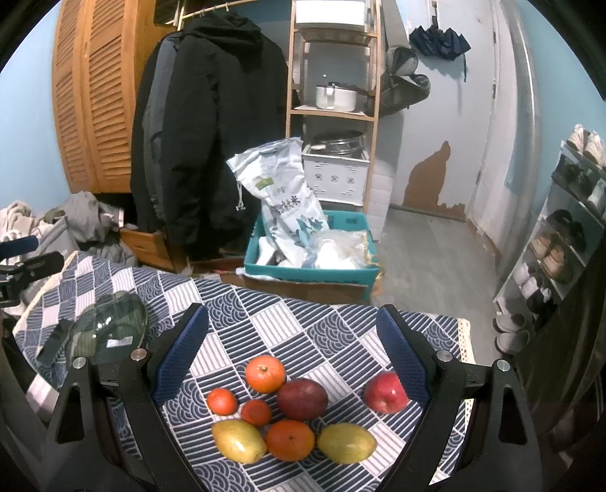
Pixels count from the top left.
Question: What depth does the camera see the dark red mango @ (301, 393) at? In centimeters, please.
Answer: Looks like 27.8 centimeters.

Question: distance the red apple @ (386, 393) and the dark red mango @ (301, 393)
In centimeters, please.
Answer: roughly 12.1 centimeters

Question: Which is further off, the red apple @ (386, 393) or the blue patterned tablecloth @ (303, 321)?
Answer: the blue patterned tablecloth

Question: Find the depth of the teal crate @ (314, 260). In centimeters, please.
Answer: It's roughly 61.5 centimeters from the lens.

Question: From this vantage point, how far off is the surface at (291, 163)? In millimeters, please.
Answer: Estimated at 641 millimeters.

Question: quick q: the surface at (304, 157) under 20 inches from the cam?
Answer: no

